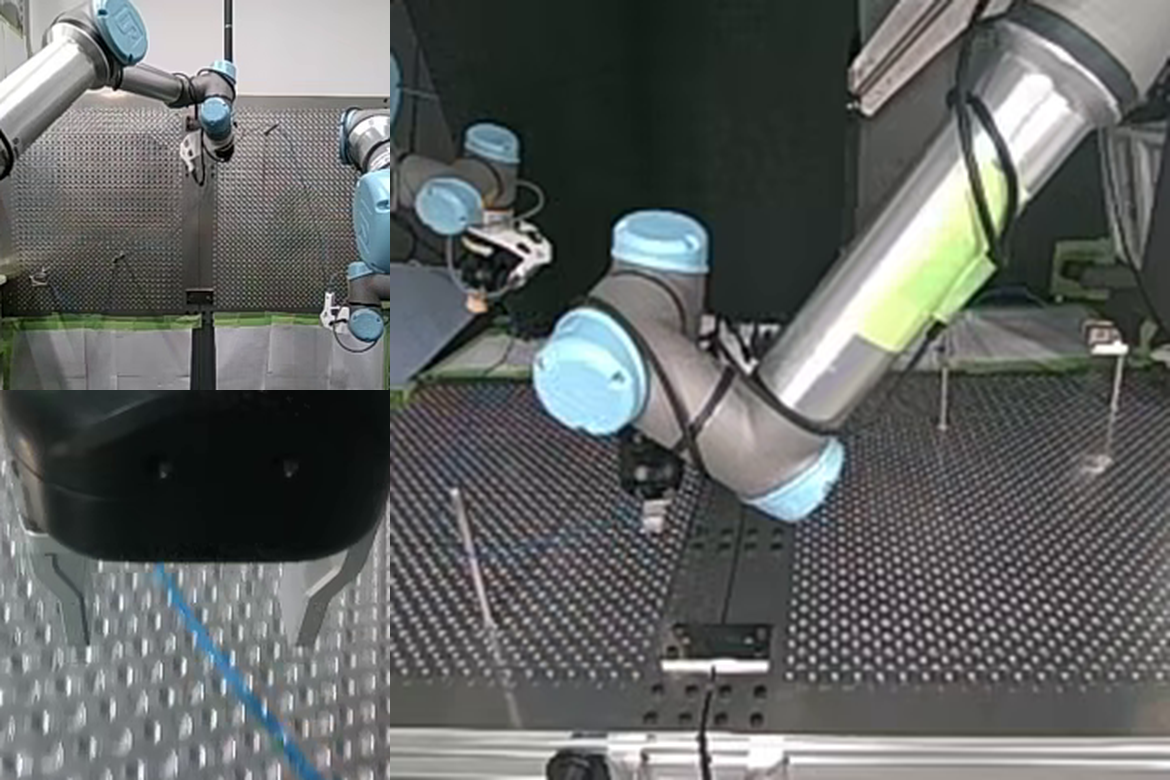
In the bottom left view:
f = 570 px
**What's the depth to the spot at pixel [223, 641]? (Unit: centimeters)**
28.1

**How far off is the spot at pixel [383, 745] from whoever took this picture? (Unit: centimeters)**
26.6

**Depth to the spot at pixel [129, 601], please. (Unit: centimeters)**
27.7

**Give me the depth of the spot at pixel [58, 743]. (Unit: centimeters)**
20.5

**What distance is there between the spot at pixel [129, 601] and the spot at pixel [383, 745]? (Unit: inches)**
5.3

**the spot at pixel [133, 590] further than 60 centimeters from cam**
nope

